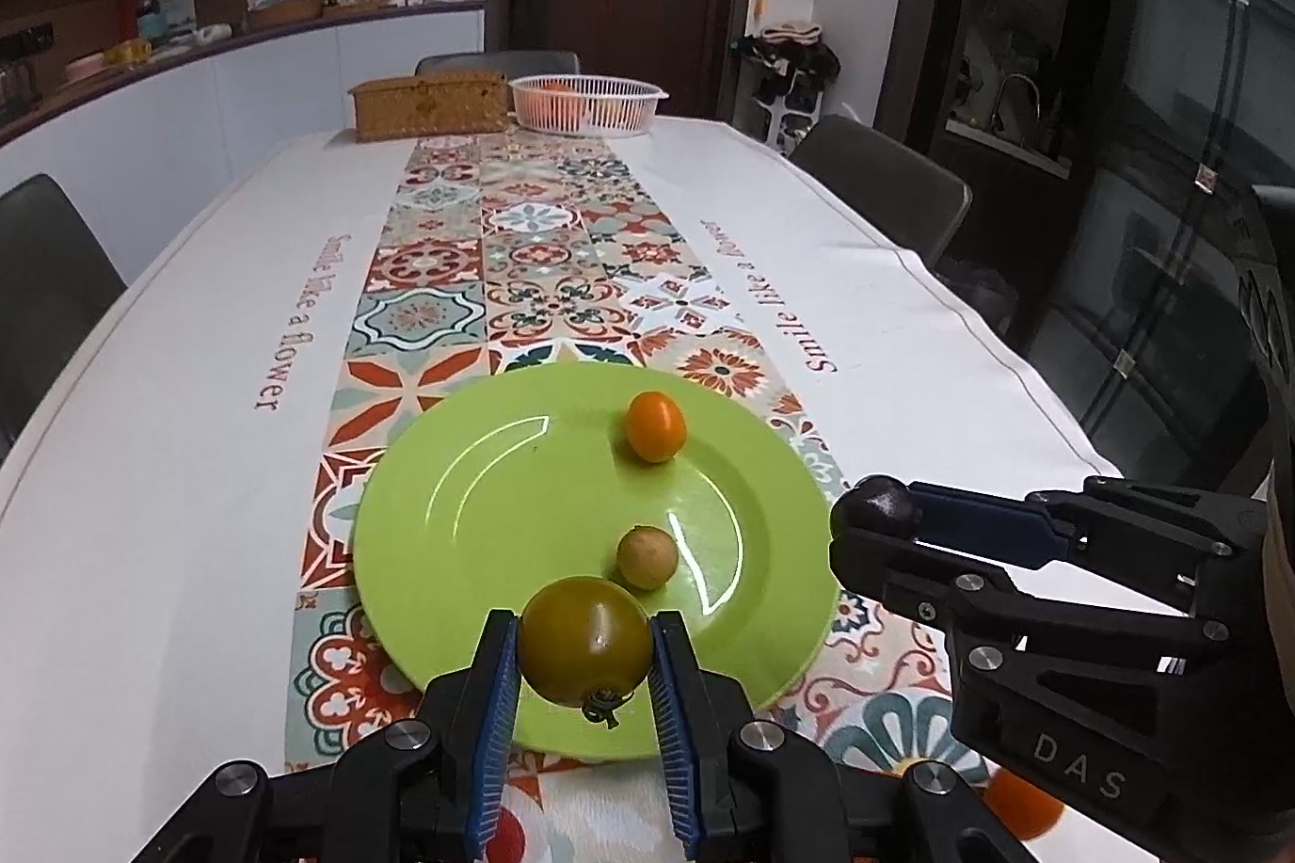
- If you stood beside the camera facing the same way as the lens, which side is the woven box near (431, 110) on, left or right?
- Left.
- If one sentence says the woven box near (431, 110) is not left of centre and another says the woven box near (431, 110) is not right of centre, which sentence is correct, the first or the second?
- The second.
